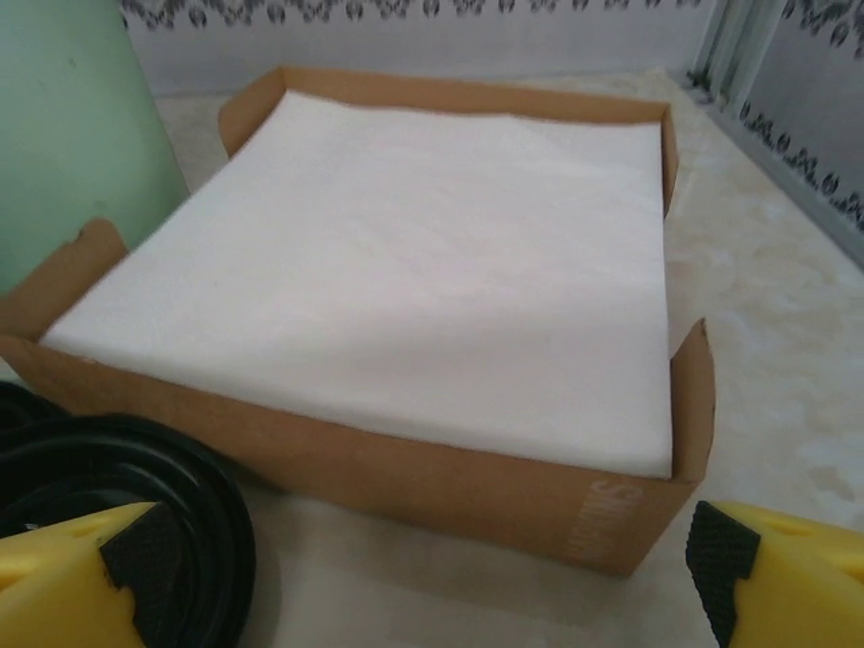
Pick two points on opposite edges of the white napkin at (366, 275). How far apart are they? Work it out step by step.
Actual size ~ 19.9 cm
Endpoints: (129, 255), (665, 301)
Size in pixels = sqrt((665 - 129)**2 + (301 - 255)**2) = 538 px
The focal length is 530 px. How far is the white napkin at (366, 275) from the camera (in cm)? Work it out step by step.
Distance from the camera = focal length * actual size / size in pixels = 530 * 19.9 / 538 = 19.6 cm
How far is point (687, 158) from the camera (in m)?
0.33
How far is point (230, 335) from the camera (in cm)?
17.4
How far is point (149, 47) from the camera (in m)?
0.41
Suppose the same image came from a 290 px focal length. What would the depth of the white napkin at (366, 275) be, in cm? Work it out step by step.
Distance from the camera = focal length * actual size / size in pixels = 290 * 19.9 / 538 = 10.7 cm
